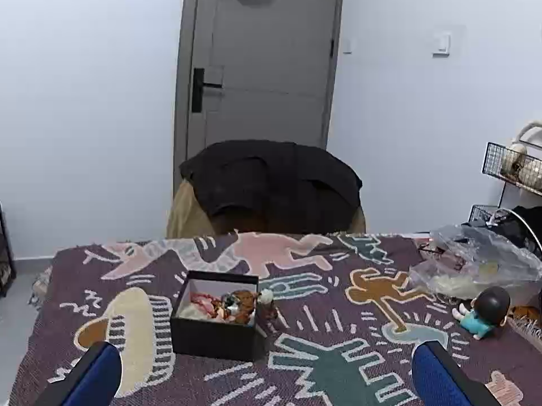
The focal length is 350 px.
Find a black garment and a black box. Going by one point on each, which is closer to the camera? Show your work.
Black garment: pixel (300, 188), depth ~ 91.0 cm
Black box: pixel (212, 339), depth ~ 41.2 cm
Comparison: 41.2 < 91.0
Answer: black box
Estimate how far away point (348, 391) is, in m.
0.39
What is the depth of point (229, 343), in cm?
41.3
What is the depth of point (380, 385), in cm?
39.8
